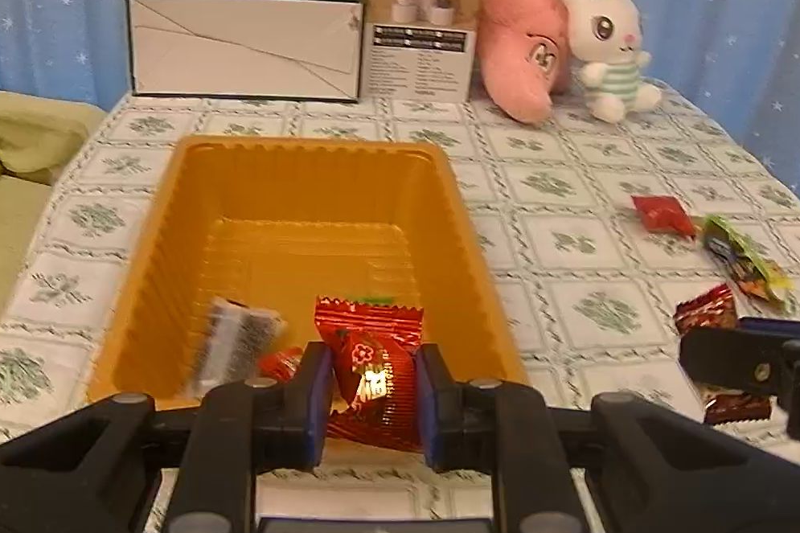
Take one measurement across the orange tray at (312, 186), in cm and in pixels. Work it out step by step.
Physical span ≈ 21.7 cm
Opposite edges: (125, 275), (482, 250)
Span in the image = sqrt((482 - 125)^2 + (275 - 250)^2) = 358 px
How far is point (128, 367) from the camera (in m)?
0.277
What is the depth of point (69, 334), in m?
0.357
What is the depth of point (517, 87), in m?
0.671
